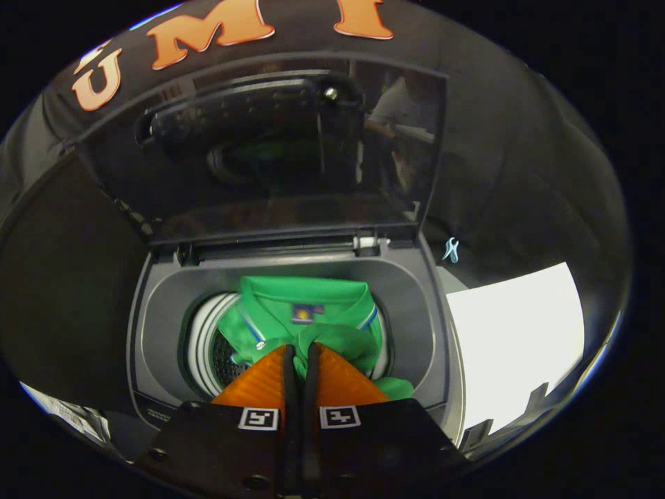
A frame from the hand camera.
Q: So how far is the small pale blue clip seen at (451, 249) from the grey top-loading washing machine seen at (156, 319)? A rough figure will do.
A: around 1179 mm
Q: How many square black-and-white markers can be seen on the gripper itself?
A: There are two, one on each side of the gripper.
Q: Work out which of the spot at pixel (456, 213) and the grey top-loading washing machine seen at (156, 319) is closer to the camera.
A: the grey top-loading washing machine seen at (156, 319)
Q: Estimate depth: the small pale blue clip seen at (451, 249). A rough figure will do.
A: around 1045 mm
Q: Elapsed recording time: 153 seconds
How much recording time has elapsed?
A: 153 seconds have elapsed.
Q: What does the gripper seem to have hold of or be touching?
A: It appears to be touching or pinching the green shirt.
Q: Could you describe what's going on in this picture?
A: A gripper with orange fingers reaches down over an open top-loading machine with a grey rim, where a green collared shirt lies across the opening. The surroundings are covered in black, with a white sheet on the right and large orange letters near the top.
